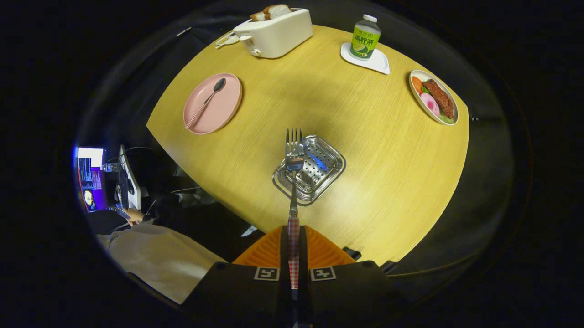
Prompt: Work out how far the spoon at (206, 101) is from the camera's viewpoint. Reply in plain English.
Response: Measured from the camera, the spoon at (206, 101) is 0.324 m away.

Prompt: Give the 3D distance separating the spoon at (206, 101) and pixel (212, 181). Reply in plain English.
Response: Pixel (212, 181) lies at a distance from the spoon at (206, 101) of about 0.260 m.

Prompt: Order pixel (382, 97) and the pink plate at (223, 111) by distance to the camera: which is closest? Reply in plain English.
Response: Between pixel (382, 97) and the pink plate at (223, 111), the lens is nearest to pixel (382, 97).

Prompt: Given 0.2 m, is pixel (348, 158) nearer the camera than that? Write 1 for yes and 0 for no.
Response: 0

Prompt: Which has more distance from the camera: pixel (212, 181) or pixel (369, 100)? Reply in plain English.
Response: Seen from the camera, of pixel (369, 100) and pixel (212, 181) the further one is pixel (212, 181).

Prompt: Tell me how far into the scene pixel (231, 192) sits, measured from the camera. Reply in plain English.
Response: The range from the camera to pixel (231, 192) is 0.329 m.

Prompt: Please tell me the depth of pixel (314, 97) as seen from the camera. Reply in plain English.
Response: The estimated depth of pixel (314, 97) from the camera is 0.297 m.

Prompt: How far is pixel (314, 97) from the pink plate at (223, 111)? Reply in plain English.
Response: Taking depth into account, pixel (314, 97) and the pink plate at (223, 111) are 0.226 m apart.

